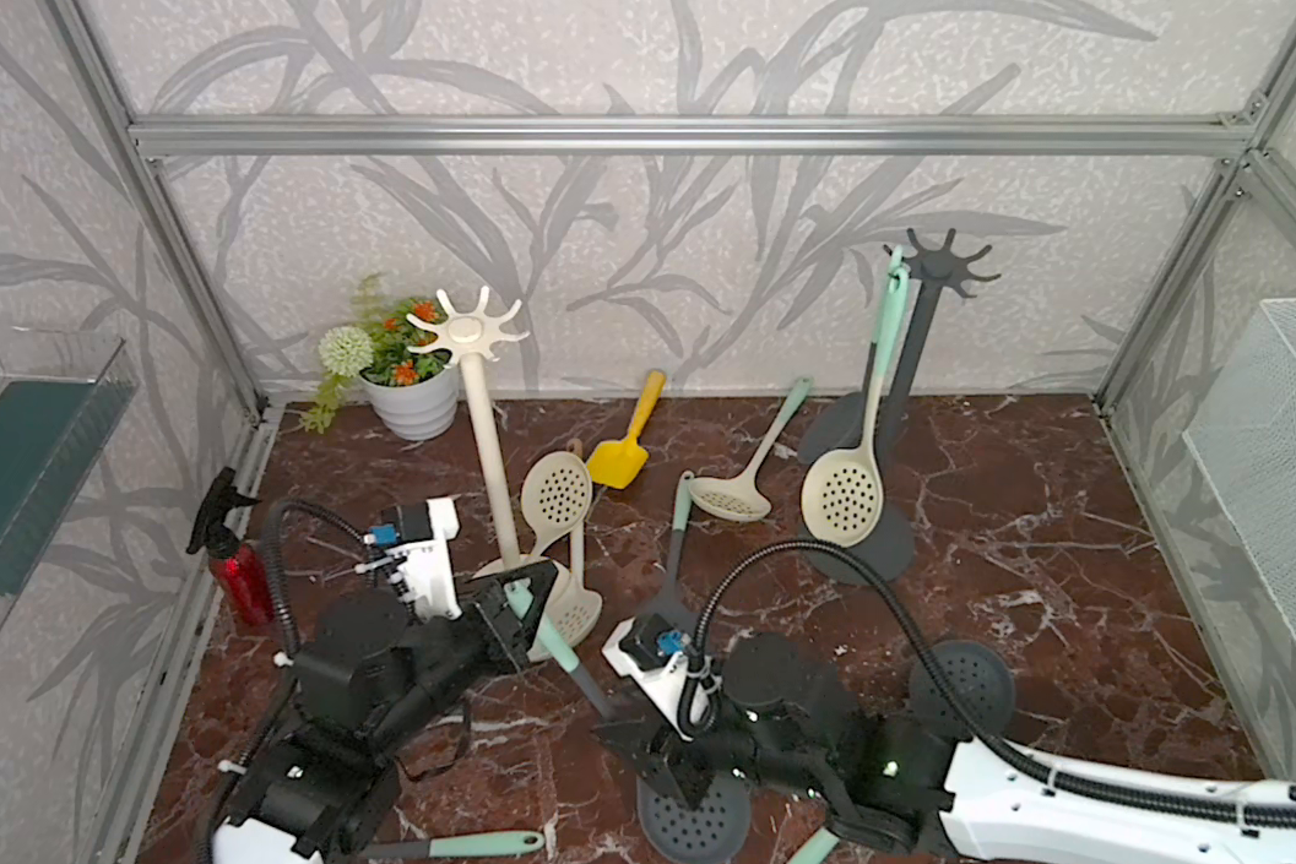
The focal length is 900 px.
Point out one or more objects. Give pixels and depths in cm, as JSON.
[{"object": "potted artificial plant", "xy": [407, 392], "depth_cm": 109.1}, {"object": "small cream skimmer green handle", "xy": [739, 496], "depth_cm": 111.4}, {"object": "yellow toy shovel", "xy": [613, 463], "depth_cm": 114.9}]
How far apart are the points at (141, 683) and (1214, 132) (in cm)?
131.0
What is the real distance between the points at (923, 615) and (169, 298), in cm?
96.1
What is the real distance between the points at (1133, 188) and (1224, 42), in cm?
16.8
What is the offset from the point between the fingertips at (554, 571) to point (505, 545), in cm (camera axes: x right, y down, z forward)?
-6.8, -0.7, 18.1
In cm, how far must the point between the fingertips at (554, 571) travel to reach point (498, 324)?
20.6
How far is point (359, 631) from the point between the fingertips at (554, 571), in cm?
21.0
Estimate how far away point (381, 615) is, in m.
0.570
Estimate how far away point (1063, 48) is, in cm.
91.7
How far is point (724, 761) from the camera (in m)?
0.644
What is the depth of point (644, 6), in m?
0.881
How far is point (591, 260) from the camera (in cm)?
110.8
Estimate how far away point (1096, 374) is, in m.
1.246
